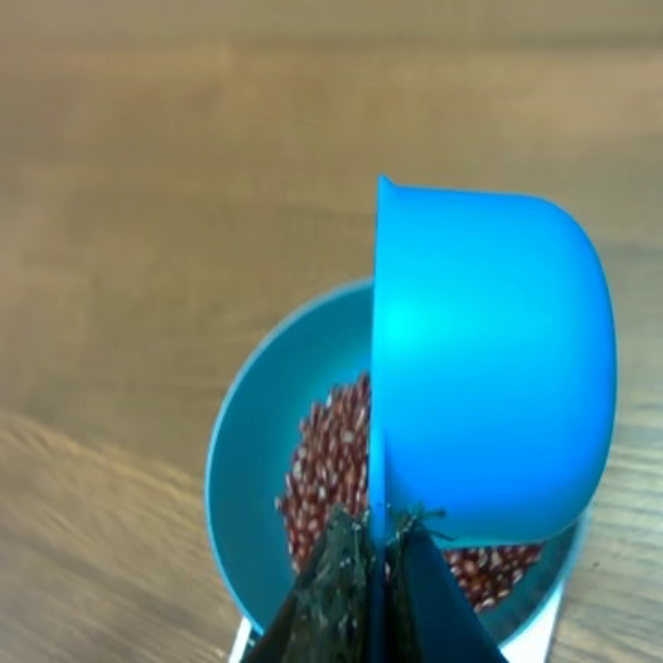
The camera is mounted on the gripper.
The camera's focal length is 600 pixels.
<question>what sideways move puts the gripper in line with the bowl located at x=312, y=356?</question>
<answer>left by 41 millimeters</answer>
<question>Please state the horizontal and vertical adjustment that aligns the gripper's axis with the small blue scoop.</question>
<answer>right by 18 millimeters / up by 29 millimeters</answer>
<question>Compute the distance along the gripper's forward axis from the finger tips to the bowl located at x=312, y=356.</question>
<answer>199 millimeters</answer>
